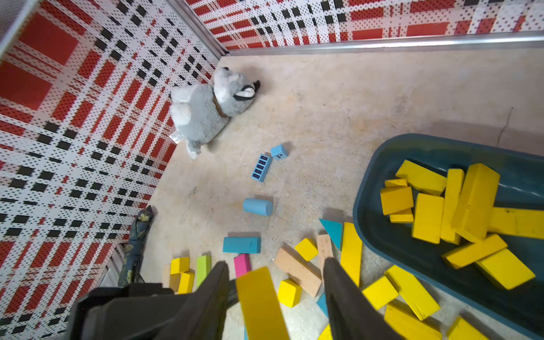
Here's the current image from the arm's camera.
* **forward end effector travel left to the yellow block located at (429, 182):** 180 millimetres
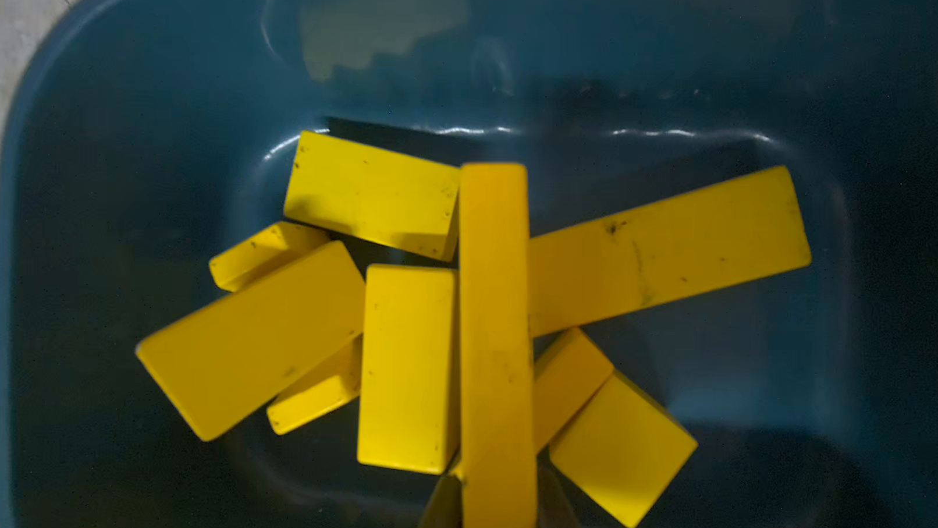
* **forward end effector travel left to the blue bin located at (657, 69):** 62 millimetres
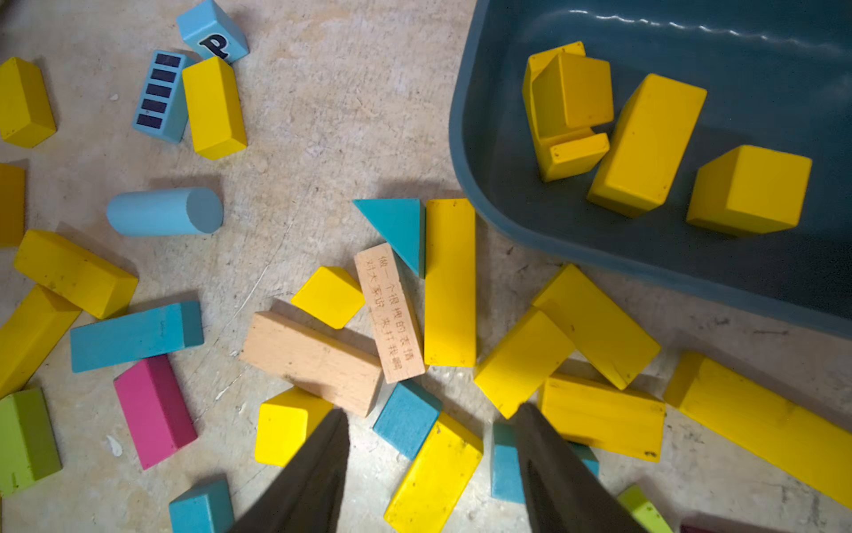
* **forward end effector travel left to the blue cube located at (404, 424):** 50 millimetres
